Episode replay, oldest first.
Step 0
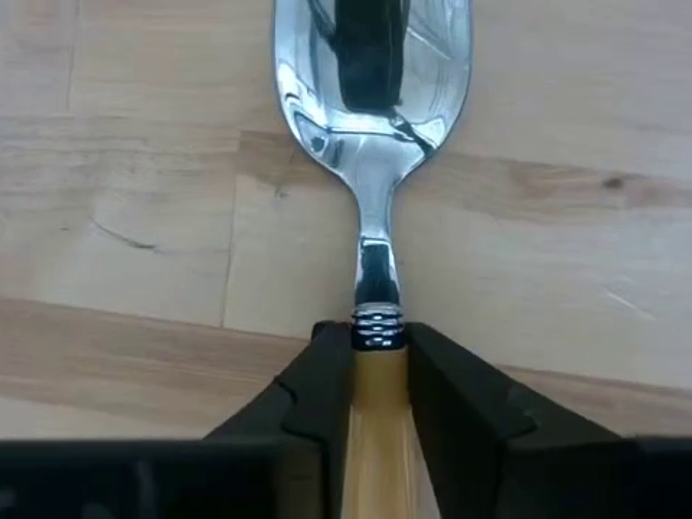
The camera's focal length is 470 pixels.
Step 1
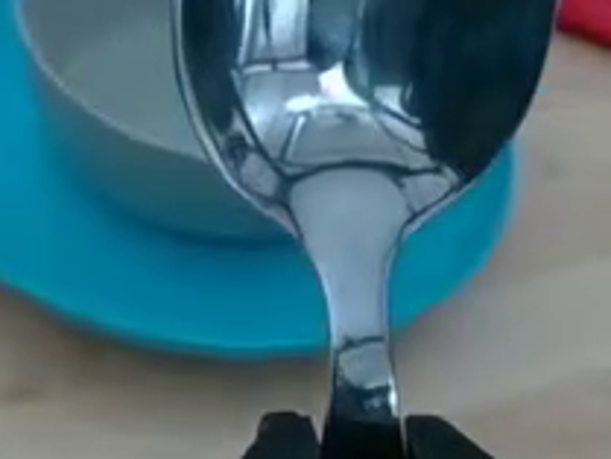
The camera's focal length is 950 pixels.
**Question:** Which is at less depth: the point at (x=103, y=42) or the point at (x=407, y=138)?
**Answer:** the point at (x=407, y=138)

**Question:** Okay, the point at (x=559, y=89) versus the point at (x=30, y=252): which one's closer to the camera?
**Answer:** the point at (x=30, y=252)

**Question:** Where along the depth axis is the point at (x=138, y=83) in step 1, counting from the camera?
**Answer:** approximately 0.410 m

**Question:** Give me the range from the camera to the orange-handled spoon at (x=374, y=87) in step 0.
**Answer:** approximately 0.098 m

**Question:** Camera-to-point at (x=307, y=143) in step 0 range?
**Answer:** approximately 0.099 m

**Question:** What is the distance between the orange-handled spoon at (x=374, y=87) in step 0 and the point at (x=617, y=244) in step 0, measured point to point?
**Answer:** approximately 0.065 m

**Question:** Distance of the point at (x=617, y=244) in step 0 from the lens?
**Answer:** approximately 0.105 m

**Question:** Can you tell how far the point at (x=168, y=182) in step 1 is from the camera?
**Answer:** approximately 0.318 m

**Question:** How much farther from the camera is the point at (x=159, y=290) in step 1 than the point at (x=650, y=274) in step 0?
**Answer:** 0.234 m

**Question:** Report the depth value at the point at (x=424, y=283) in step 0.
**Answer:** approximately 0.106 m

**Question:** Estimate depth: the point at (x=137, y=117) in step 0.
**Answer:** approximately 0.107 m

